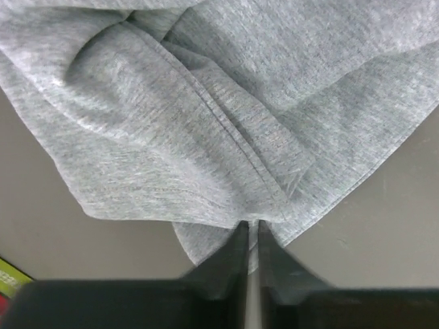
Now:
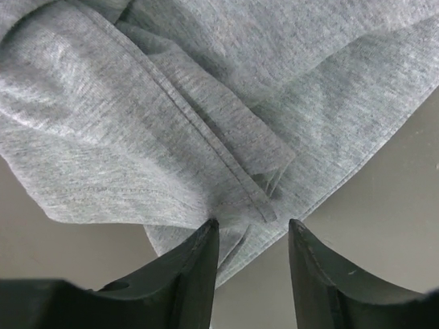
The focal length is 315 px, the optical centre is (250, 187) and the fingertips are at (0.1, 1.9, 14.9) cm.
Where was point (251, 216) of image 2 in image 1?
[273, 215]
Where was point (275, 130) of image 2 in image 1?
[297, 137]
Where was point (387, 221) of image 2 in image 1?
[396, 220]
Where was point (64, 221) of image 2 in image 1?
[101, 217]
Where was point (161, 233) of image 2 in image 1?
[188, 230]
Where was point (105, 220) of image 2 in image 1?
[138, 217]
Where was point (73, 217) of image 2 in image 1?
[109, 214]
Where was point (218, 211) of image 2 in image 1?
[243, 209]
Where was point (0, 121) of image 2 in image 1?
[52, 126]
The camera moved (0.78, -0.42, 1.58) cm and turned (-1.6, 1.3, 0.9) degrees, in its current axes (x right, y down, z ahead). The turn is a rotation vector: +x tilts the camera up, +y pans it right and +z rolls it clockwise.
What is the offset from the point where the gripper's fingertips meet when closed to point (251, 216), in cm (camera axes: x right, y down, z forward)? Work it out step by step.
Same point in image 1: (273, 215)
Lens distortion: small
Without the rotation = (273, 215) rotated by (1.6, -1.3, -0.9) degrees = (266, 206)
Shift in x = 266 - 251 = 15 px
Pixels from centre = 266 - 250 = 16 px
Depth = (focal length · move right - pixels from centre · move ahead) / shift = (315 · 0.78 - 16 · 1.58) / 15 = (245.7 - 25.28) / 15 = 220.42 / 15 = 14.7 cm
Right of the camera = (x - centre x) · depth / focal length = (251 - 250) · 14.7 / 315 = 0.0 cm
Down from the camera = (y - centre y) · depth / focal length = (216 - 187) · 14.7 / 315 = 1.4 cm
Offset = (right, down, depth) - fingertips = (0.0, 1.4, 14.7) - (0.1, 1.9, 14.9) = (-0.1, -0.5, -0.2) cm
Is that point where the fingertips would close? yes
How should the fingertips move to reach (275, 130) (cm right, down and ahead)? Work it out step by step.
Same point in image 1: (297, 137)
Lens distortion: small
Without the rotation = (297, 137) rotated by (1.6, -1.3, -0.9) degrees = (289, 127)
Shift in x = 289 - 275 = 14 px
Pixels from centre = 289 - 250 = 39 px
Depth = (focal length · move right - pixels from centre · move ahead) / shift = (315 · 0.78 - 39 · 1.58) / 14 = (245.7 - 61.62) / 14 = 184.08 / 14 = 13.1 cm
Right of the camera = (x - centre x) · depth / focal length = (275 - 250) · 13.1 / 315 = 1.0 cm
Down from the camera = (y - centre y) · depth / focal length = (130 - 187) · 13.1 / 315 = -2.4 cm
Offset = (right, down, depth) - fingertips = (1.0, -2.4, 13.1) - (0.1, 1.9, 14.9) = (0.9, -4.3, -1.8) cm
Is that point where the fingertips would close? no
